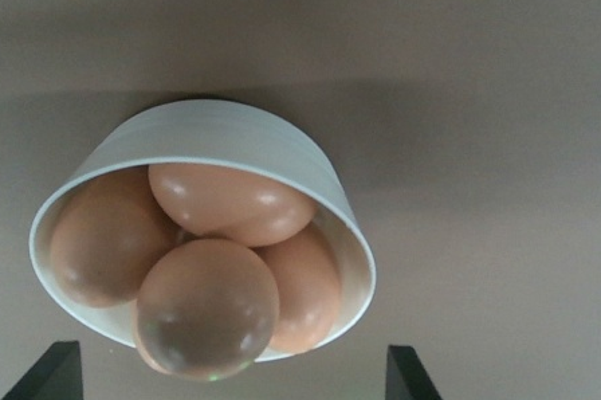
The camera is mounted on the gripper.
Q1. how far the small bowl at (211, 132) from gripper fingers
Give it in cm. Roughly is fine.
A1. 7

Q2. how far the egg at (250, 208) from gripper fingers
Give it in cm. Roughly is fine.
A2. 5

